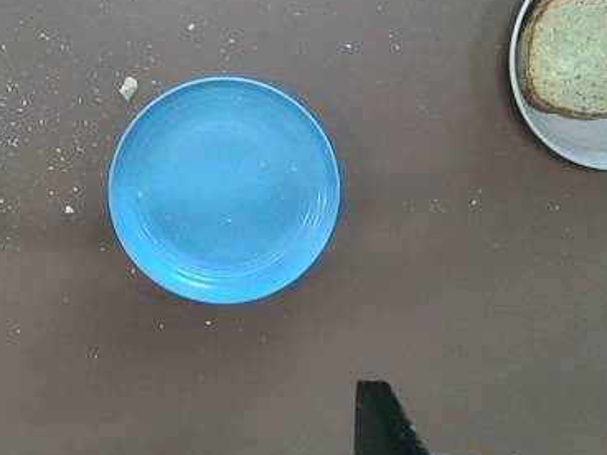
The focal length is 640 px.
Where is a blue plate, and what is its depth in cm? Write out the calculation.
Position in the image: (225, 178)
Edge pixels: (109, 190), (338, 190)
Span in pixels = 338 − 109 = 229 px
Actual span ≈ 19.7 cm
Distance from the camera = focal length × actual span / span in pixels = 640 × 19.7 / 229 = 55.1 cm
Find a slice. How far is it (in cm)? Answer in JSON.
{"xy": [602, 48], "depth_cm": 53.2}
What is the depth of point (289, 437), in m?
0.60
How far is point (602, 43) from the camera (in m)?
0.53
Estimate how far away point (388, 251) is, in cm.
57.8
